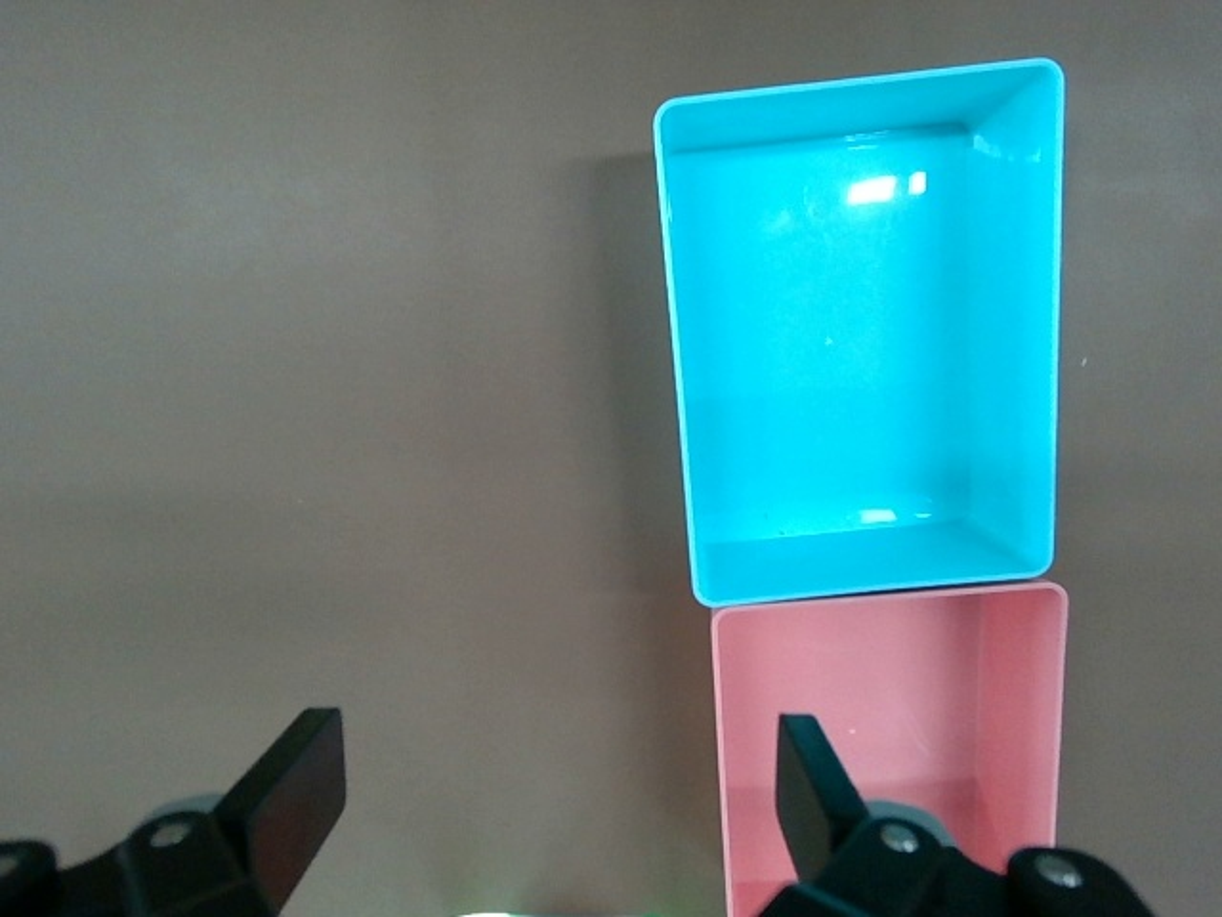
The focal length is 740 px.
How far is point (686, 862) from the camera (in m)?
0.655
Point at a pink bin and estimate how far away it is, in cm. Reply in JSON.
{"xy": [930, 688], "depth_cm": 61.5}
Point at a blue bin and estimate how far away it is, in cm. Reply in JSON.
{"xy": [863, 228], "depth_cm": 54.5}
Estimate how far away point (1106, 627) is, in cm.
60.3
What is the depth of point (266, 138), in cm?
54.1
